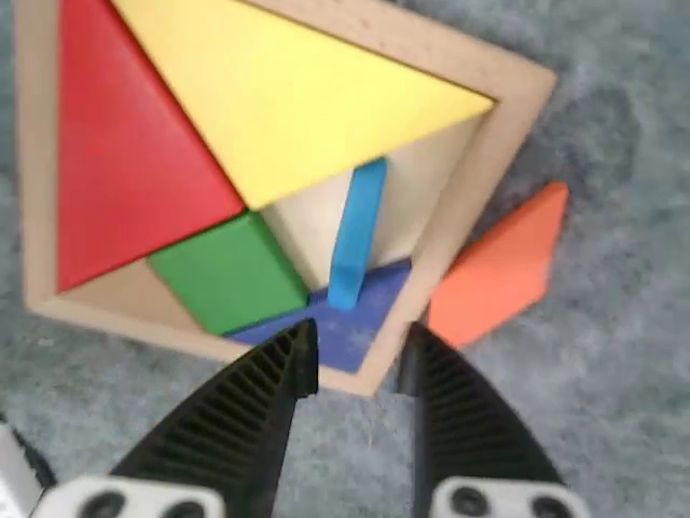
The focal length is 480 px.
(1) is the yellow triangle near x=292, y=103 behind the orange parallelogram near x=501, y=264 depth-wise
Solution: nope
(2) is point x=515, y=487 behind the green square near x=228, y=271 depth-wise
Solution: nope
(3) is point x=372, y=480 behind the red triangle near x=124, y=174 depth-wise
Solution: yep
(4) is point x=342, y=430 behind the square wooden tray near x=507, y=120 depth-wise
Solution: yep
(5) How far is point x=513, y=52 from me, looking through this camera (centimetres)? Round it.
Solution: 12 centimetres
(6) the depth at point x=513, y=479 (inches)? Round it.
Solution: 3 inches
